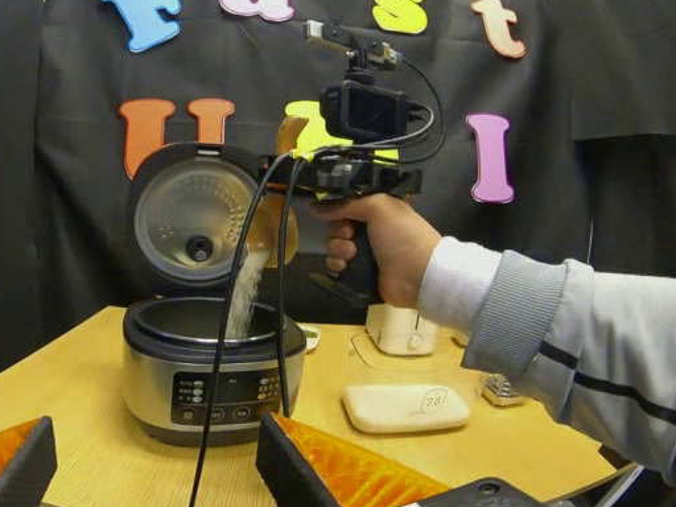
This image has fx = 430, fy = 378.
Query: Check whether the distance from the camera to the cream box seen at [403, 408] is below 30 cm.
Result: no
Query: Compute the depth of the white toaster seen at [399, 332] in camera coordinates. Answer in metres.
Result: I'd say 0.829 m.
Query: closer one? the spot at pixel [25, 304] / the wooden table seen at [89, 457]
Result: The closer one is the wooden table seen at [89, 457].
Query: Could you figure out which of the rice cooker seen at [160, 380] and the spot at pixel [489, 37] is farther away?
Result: The spot at pixel [489, 37], by depth.
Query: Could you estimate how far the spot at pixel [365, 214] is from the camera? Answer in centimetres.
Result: Roughly 35.0 cm from the viewpoint.
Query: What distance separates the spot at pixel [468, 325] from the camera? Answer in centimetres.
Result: Somewhere near 30.8 cm.
